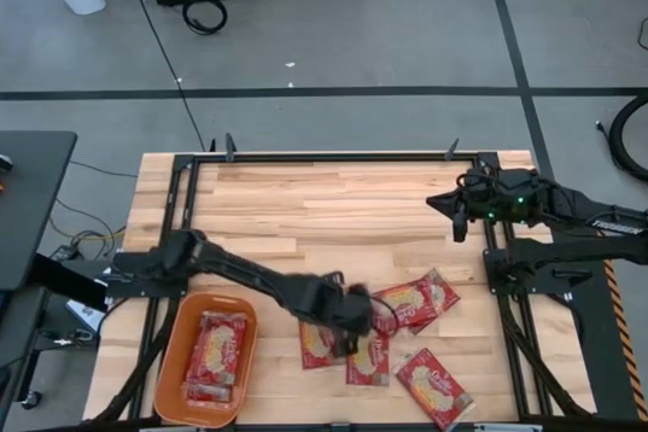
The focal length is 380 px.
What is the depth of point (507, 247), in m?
0.941
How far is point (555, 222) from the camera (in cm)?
69.2
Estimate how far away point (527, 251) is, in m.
0.895
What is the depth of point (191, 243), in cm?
70.7
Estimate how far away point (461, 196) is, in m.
0.810
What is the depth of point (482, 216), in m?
0.769
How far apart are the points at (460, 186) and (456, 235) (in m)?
0.119
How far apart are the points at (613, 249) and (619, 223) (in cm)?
13.7
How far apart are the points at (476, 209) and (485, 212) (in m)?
0.019
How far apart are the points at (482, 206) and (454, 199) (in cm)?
5.4
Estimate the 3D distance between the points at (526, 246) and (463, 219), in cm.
27.9
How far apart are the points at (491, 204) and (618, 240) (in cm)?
30.9
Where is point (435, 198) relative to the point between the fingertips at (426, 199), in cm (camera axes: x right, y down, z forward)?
1.6, -0.2, -0.8
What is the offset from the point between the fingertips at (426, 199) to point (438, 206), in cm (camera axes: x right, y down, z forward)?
2.1, 1.6, -2.1
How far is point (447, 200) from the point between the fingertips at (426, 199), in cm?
5.2
